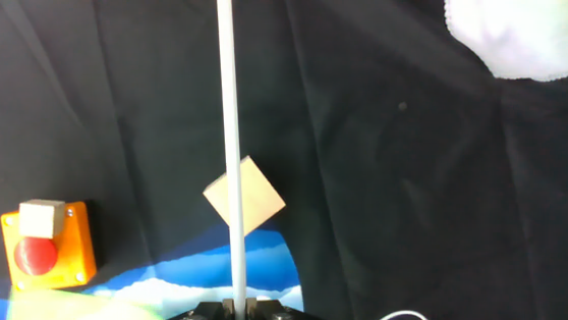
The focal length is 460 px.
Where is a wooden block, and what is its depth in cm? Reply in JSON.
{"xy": [42, 212], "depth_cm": 41.7}
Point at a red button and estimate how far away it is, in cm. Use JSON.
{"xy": [35, 253], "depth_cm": 42.6}
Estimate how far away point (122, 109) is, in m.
0.501
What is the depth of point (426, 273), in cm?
52.6
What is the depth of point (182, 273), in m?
0.518
